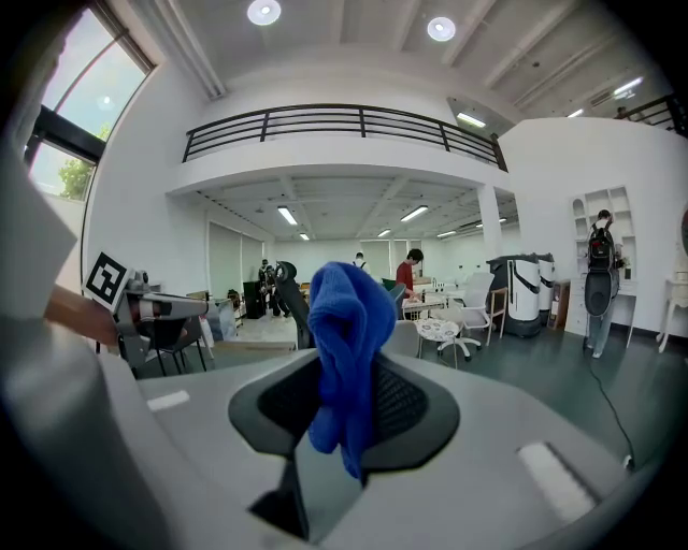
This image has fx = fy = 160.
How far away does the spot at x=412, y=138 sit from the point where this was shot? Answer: About 7 feet.
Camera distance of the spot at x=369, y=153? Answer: About 6 feet.
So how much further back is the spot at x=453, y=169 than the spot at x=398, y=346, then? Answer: About 4 feet.
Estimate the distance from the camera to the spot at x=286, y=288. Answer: About 4 feet.
